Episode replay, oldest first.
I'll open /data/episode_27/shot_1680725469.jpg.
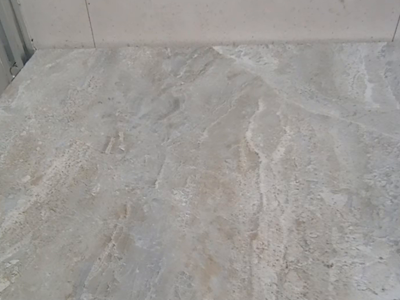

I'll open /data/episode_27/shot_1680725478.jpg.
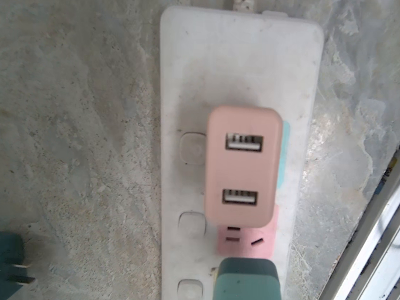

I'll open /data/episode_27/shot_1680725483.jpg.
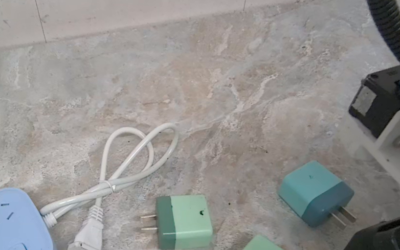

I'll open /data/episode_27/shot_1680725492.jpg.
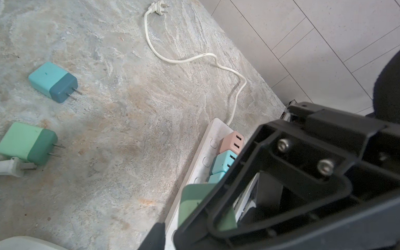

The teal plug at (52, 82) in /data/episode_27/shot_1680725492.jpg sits 25 centimetres from the camera.
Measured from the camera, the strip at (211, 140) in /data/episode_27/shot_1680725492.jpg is 35 centimetres away.
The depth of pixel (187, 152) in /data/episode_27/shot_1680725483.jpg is 37 centimetres.
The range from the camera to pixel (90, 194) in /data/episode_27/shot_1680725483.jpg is 27 centimetres.
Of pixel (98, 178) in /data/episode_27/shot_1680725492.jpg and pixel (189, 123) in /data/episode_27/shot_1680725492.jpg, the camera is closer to pixel (98, 178) in /data/episode_27/shot_1680725492.jpg.
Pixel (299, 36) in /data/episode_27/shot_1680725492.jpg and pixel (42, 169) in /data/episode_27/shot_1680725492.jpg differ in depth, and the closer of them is pixel (42, 169) in /data/episode_27/shot_1680725492.jpg.
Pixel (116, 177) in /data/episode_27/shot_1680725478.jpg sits 17 centimetres from the camera.
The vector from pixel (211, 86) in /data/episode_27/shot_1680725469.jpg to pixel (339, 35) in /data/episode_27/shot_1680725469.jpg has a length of 16 centimetres.
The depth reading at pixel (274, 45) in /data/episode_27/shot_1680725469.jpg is 40 centimetres.
